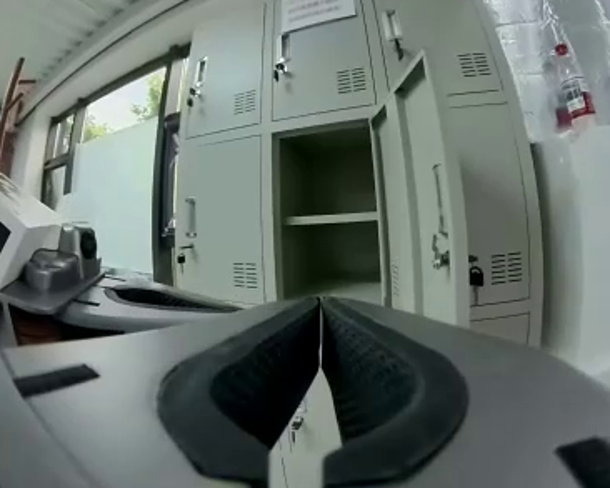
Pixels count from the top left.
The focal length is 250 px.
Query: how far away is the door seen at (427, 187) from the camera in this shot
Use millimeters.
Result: 322
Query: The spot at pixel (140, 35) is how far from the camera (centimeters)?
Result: 134.7
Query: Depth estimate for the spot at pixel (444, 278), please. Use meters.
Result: 0.307
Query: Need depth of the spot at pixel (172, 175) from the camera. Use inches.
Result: 64.8
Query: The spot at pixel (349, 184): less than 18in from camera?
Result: no
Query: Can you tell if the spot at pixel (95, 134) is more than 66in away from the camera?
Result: yes
